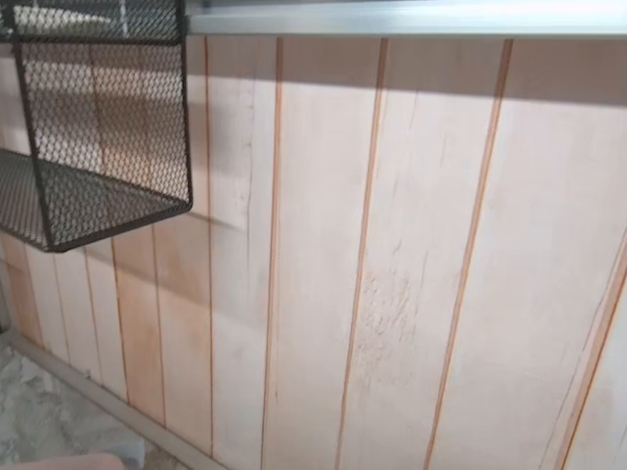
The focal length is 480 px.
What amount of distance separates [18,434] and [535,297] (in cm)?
50.1

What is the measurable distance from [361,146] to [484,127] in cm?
7.6

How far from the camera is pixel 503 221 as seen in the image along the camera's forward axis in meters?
0.284

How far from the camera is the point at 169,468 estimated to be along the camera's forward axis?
433mm

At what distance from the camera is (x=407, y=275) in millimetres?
322

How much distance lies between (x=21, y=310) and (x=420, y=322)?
1.882 ft

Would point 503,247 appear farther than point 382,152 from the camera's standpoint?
No

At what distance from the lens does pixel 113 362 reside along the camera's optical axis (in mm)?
537

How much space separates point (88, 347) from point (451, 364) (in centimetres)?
44.5

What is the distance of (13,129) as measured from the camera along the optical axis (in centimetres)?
51.7

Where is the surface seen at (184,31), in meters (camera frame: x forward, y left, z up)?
(0.309, 0.083, 0.119)

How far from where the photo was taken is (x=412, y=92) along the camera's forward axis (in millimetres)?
295

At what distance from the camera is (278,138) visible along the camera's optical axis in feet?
1.154

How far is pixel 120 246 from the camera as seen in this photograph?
0.481m

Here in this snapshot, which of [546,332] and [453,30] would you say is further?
[546,332]

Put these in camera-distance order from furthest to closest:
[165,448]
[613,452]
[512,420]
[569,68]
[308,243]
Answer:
[165,448], [308,243], [512,420], [613,452], [569,68]

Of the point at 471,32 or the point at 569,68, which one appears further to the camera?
the point at 569,68

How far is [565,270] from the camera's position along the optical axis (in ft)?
0.893

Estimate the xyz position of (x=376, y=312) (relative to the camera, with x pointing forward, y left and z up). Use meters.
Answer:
(0.340, -0.043, -0.052)

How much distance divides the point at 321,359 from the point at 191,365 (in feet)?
0.523

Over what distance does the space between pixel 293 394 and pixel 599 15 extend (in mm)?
312

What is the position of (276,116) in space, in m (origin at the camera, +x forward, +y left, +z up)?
(0.350, 0.029, 0.078)

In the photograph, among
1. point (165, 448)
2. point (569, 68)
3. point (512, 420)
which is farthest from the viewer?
point (165, 448)
